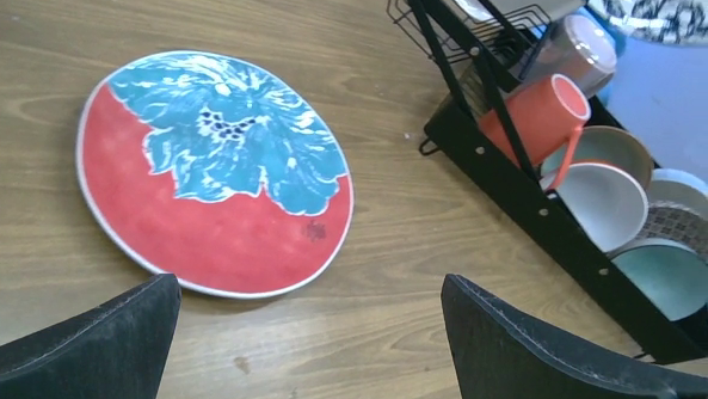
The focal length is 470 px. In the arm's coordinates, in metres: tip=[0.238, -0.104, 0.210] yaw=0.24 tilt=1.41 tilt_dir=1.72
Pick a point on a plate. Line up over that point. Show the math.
Plate: pixel (213, 173)
Spot straight below the gripper: (174, 387)
Gap right in the picture ≈ 0.003 m
Gap up in the picture ≈ 0.160 m
Picture right, in the arm's axes = (cos(yaw), sin(yaw)) = (cos(0.24), sin(0.24)) = (0.971, 0.238)
Picture up, in the arm's axes = (-sin(yaw), cos(yaw)) = (-0.238, 0.971)
Move = gap right × picture right + gap up × picture up = 0.003 × (0.971, 0.238) + 0.160 × (-0.238, 0.971) = (-0.035, 0.156) m
Target = tip + move = (0.238, -0.104) + (-0.035, 0.156) = (0.203, 0.052) m
Distance to move = √((-0.035)² + 0.156²) = 0.160 m
Lined up before the move (within 0.02 m)? 0.160 ≥ 0.02, so no
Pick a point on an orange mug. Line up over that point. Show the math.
Orange mug: pixel (549, 112)
Spot straight below the gripper: (174, 387)
Gap right in the picture ≈ 0.303 m
Gap up in the picture ≈ 0.269 m
Picture right, in the arm's axes = (cos(yaw), sin(yaw)) = (cos(0.24), sin(0.24)) = (0.971, 0.238)
Picture up, in the arm's axes = (-sin(yaw), cos(yaw)) = (-0.238, 0.971)
Move = gap right × picture right + gap up × picture up = 0.303 × (0.971, 0.238) + 0.269 × (-0.238, 0.971) = (0.230, 0.333) m
Target = tip + move = (0.238, -0.104) + (0.230, 0.333) = (0.468, 0.229) m
Distance to move = √(0.230² + 0.333²) = 0.405 m
Lined up before the move (within 0.02 m)? 0.405 ≥ 0.02, so no
